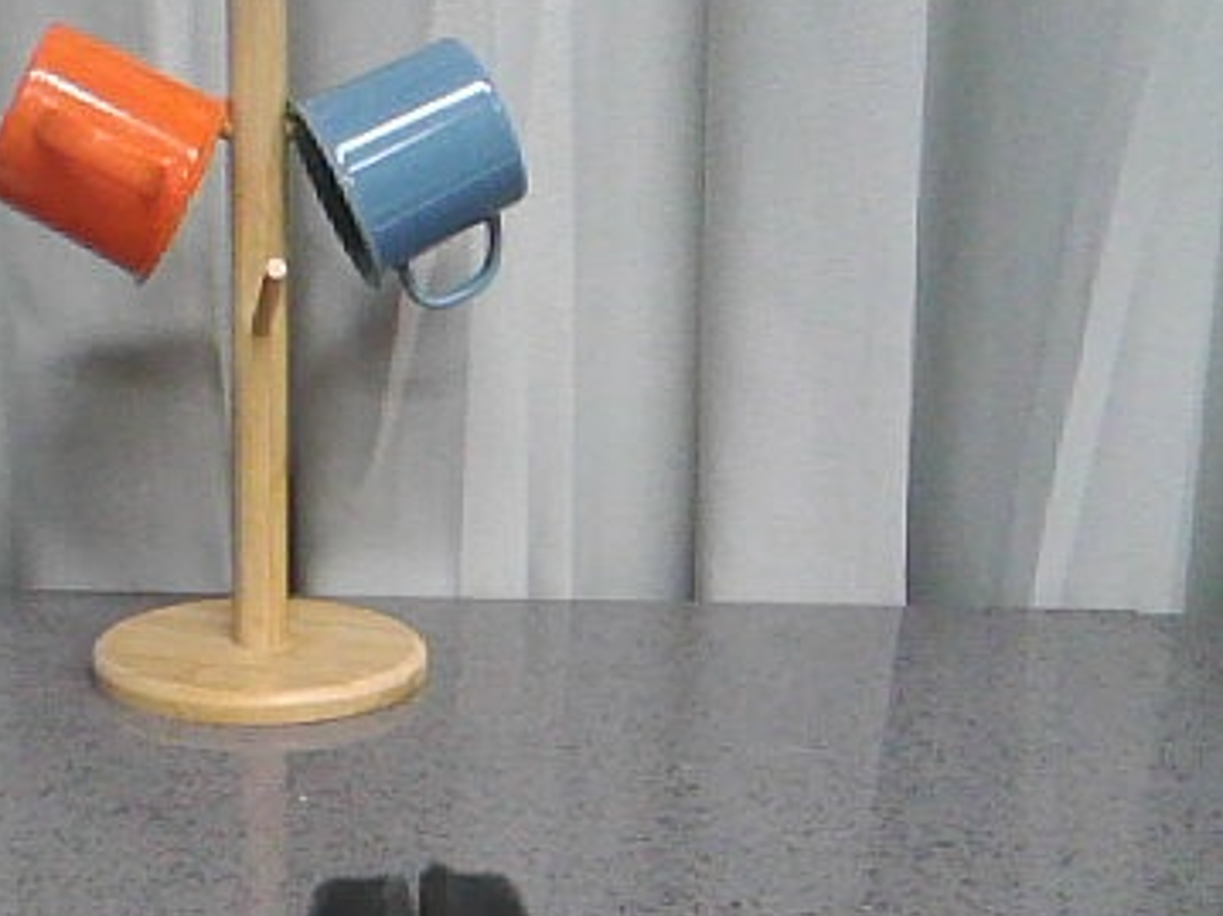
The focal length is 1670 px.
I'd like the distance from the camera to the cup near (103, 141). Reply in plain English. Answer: The camera is separated from the cup near (103, 141) by 59.5 cm.
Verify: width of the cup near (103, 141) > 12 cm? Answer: no
